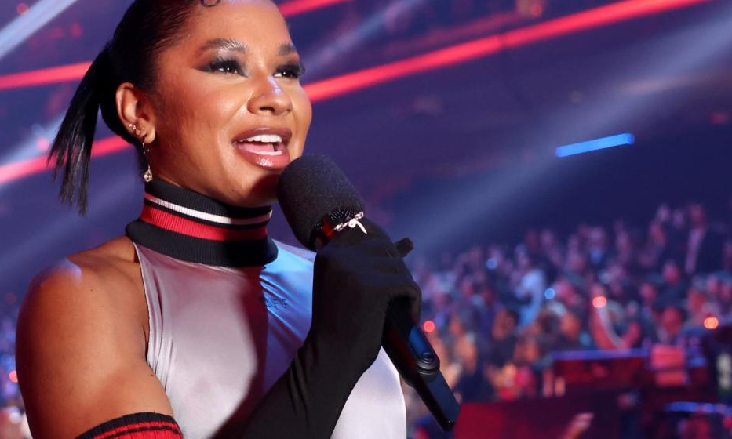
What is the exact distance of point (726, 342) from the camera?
5.54m

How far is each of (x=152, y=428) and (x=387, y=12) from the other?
996 cm

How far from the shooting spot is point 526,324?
25.3 feet

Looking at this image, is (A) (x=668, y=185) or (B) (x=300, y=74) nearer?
(B) (x=300, y=74)

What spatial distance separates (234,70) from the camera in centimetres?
134

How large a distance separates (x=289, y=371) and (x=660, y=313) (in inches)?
258

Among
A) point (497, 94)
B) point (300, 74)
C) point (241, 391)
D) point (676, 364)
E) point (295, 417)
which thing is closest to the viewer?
point (295, 417)

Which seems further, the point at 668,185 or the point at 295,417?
the point at 668,185

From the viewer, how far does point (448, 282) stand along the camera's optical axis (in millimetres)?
9937

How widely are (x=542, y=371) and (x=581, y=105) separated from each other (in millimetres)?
5326

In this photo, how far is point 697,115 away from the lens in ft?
35.9

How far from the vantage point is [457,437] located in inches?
156

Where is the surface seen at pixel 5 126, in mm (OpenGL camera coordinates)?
(-4023, 1037, -11842)

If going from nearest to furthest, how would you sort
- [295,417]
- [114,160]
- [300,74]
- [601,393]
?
[295,417] < [300,74] < [601,393] < [114,160]

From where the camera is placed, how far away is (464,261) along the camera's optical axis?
427 inches

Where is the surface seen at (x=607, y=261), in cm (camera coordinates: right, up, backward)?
(209, -36, -907)

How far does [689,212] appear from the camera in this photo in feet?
32.4

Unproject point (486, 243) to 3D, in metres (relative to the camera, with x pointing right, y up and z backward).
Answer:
(1.56, -0.31, -13.61)

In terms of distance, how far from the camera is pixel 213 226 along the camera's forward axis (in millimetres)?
1400

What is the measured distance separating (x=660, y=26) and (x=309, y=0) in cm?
347

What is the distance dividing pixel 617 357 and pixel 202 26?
3.67m

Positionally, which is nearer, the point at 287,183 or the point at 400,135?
the point at 287,183

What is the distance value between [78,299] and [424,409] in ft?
16.1
